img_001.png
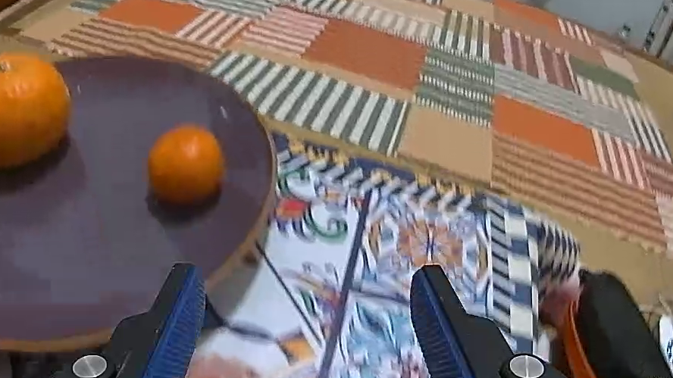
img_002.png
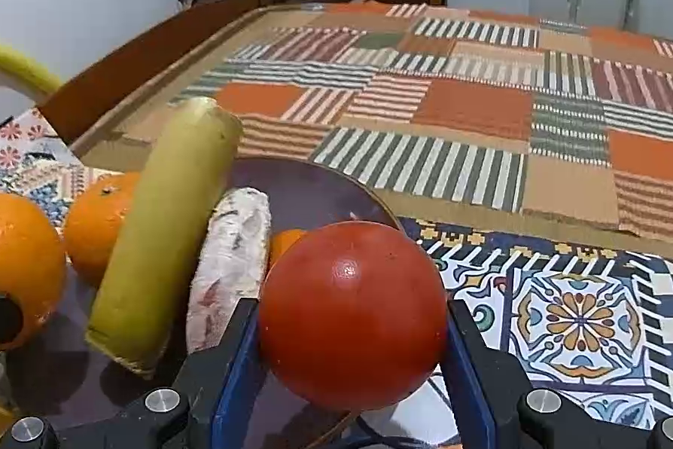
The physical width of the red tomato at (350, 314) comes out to 4.3 cm.
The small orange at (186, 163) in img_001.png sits 19.1 cm from the camera.
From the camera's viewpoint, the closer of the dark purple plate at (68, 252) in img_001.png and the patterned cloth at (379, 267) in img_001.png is the dark purple plate.
